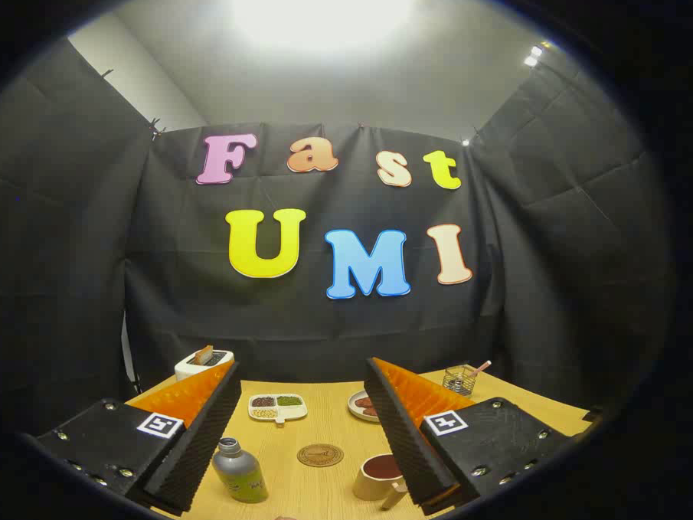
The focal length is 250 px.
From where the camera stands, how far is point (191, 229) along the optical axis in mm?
822

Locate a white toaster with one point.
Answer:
[204, 361]

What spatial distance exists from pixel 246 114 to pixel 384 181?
1835 millimetres

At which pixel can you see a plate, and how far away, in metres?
(353, 410), 0.509 metres

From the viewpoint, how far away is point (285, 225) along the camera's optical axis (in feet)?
2.981

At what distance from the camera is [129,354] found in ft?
2.119

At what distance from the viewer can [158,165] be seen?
836 mm

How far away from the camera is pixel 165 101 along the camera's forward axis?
1.187m

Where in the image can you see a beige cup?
(379, 485)

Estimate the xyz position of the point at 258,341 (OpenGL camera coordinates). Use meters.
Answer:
(-0.298, -0.330, -0.792)

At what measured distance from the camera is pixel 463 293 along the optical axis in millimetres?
995

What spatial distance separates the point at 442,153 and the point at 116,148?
61.82 inches

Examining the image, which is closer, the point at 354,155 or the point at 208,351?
the point at 208,351

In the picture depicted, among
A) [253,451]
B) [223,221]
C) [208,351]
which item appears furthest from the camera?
[223,221]

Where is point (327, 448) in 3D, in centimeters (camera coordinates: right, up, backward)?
(-1.6, -43.5, -36.8)

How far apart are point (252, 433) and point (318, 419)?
169 mm

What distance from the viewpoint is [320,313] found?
86.1cm

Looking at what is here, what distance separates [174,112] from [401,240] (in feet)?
6.848

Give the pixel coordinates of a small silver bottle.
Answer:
[239, 469]

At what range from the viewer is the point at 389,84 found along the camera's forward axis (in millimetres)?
1602

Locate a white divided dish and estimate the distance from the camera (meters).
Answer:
(278, 407), 0.529 meters

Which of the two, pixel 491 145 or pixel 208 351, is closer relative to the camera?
pixel 208 351

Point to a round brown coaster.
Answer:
(320, 455)
